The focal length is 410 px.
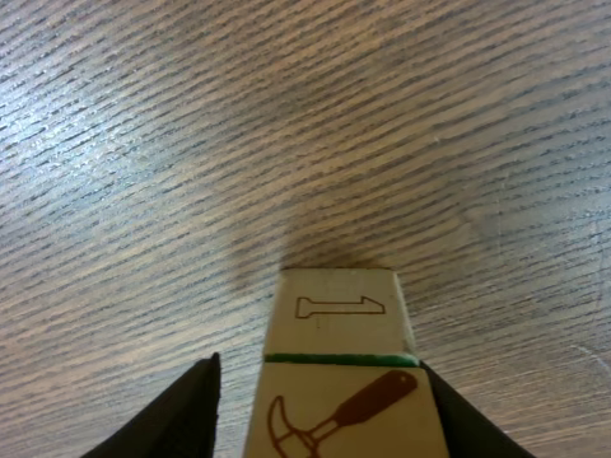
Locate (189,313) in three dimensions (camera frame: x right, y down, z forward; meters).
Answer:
(-0.032, 0.023, 0.113)

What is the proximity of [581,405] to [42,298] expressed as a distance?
0.517ft

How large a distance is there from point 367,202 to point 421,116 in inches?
0.88

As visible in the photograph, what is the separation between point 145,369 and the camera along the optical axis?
0.405ft

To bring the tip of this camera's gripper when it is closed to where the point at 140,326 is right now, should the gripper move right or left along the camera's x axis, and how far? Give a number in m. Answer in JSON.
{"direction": "left", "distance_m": 0.047}

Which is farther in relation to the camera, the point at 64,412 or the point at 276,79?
the point at 64,412

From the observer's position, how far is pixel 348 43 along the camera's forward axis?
0.08m

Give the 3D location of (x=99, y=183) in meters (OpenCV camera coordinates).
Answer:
(-0.048, -0.011, 0.097)

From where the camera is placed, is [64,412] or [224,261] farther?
[64,412]

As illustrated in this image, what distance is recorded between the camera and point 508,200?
3.66 inches

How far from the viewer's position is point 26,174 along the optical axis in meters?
0.10

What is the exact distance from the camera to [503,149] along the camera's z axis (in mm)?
88

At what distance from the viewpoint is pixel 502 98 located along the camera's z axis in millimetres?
83

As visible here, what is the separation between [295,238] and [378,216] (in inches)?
0.81

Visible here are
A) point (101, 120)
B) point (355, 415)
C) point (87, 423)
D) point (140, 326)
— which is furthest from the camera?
point (87, 423)

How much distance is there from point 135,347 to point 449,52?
111 millimetres

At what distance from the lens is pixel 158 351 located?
0.393 feet

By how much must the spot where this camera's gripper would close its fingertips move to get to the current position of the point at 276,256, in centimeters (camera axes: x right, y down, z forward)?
(-0.8, -2.8, 0.8)

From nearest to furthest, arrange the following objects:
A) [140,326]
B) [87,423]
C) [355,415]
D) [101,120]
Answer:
[355,415] < [101,120] < [140,326] < [87,423]

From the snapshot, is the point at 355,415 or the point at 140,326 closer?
the point at 355,415

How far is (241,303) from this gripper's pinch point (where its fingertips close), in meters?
0.03

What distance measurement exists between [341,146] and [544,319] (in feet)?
0.23

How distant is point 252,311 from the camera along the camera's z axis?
111 mm

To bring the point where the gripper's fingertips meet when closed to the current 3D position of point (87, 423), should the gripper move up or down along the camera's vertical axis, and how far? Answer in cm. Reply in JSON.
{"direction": "down", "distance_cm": 2.9}

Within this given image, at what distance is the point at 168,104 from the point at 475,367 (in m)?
0.10

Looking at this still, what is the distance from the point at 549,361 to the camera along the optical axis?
113 mm

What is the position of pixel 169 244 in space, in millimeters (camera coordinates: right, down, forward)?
(-34, 4, 104)
